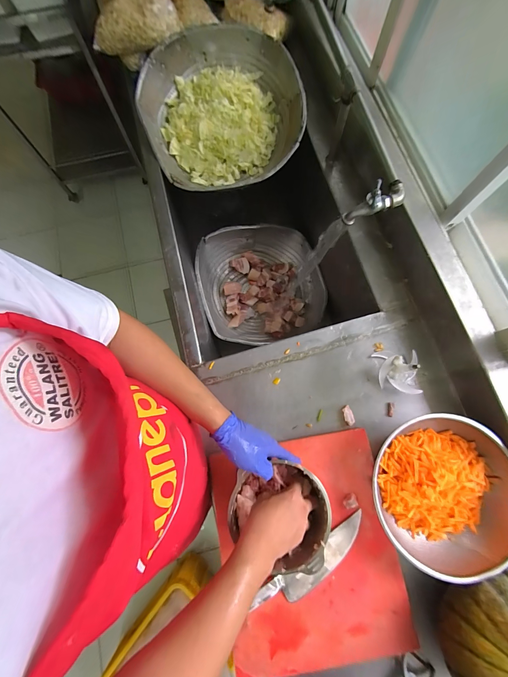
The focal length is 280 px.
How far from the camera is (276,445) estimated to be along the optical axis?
0.50 metres

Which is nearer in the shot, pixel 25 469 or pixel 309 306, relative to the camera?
pixel 25 469

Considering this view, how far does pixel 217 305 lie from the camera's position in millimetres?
1047

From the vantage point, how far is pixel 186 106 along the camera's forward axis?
0.87m

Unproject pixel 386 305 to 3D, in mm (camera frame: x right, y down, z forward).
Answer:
(332, -82, 698)

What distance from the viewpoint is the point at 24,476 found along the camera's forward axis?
0.20m

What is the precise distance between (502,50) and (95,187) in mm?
2005

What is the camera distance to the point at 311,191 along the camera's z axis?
3.568 ft

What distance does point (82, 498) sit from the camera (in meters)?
0.23

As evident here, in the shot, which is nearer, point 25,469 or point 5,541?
point 5,541

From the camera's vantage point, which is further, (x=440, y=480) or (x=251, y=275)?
(x=251, y=275)

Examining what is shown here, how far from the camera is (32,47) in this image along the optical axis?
1069 millimetres

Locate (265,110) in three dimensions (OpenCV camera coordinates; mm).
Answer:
(37, -743, 907)

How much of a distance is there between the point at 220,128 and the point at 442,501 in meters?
1.12

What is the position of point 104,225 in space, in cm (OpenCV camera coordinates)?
(-97.7, -74.0, 182.1)

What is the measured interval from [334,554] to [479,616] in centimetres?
23.0

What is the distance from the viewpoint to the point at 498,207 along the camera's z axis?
1110mm

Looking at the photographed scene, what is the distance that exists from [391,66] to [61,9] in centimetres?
117.5

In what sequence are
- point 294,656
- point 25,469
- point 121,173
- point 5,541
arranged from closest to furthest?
point 5,541
point 25,469
point 294,656
point 121,173

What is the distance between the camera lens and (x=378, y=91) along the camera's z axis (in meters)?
0.76

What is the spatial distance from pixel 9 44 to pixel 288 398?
1.64 meters

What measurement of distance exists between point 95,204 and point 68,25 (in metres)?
0.91

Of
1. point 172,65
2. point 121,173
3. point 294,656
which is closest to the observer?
point 294,656
